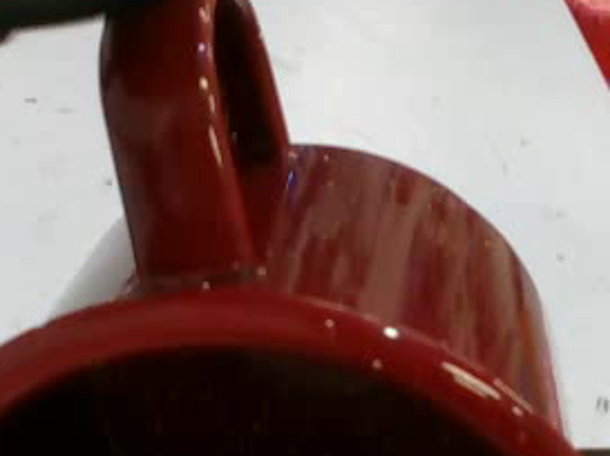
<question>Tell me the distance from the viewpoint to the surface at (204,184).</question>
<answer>0.133 m</answer>
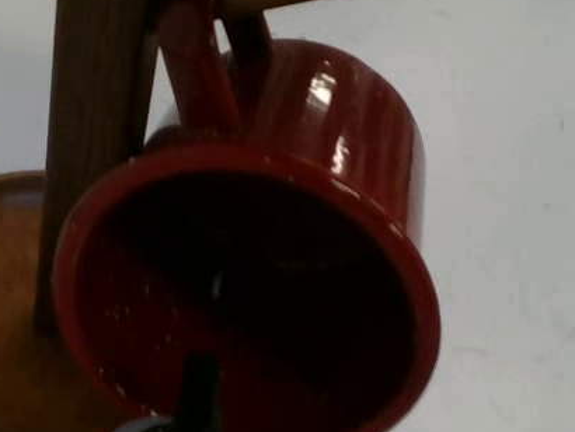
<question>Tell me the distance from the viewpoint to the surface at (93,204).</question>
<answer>0.209 m</answer>
